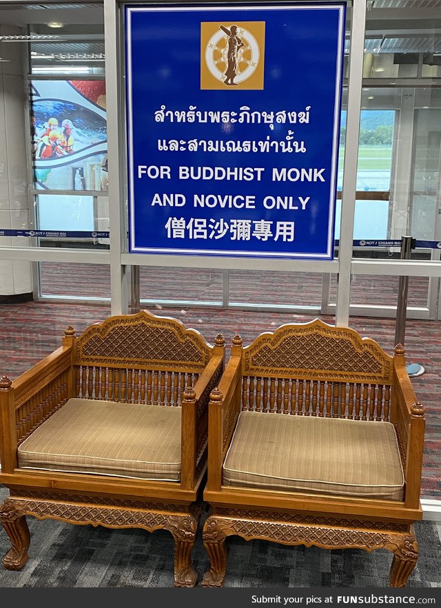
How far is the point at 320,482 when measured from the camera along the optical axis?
2.39 metres

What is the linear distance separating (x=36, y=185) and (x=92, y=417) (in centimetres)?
126

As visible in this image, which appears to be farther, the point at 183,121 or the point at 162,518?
the point at 183,121

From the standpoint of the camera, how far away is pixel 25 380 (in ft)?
8.76

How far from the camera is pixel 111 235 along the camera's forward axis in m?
3.20

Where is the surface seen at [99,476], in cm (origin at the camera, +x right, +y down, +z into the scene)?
(-48, 69, 253)

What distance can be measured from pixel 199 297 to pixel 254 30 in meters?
1.33

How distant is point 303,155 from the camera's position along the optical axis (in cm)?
299

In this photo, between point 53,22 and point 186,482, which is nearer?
point 186,482

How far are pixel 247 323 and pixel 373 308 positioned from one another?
2.20ft

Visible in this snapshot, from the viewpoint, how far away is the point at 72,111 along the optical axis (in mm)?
3188

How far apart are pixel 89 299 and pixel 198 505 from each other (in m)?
1.31

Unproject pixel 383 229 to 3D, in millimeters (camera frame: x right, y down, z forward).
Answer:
(788, -360, 3068)

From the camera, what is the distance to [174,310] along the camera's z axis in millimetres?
3422

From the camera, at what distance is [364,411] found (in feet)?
9.73

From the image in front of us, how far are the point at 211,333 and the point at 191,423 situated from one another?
1.06 m

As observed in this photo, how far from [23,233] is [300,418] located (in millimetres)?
1722

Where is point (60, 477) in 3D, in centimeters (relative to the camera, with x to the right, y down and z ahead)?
(-64, 70, 254)

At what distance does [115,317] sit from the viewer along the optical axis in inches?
122

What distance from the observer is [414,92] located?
2.97 metres

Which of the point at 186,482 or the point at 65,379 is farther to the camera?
the point at 65,379
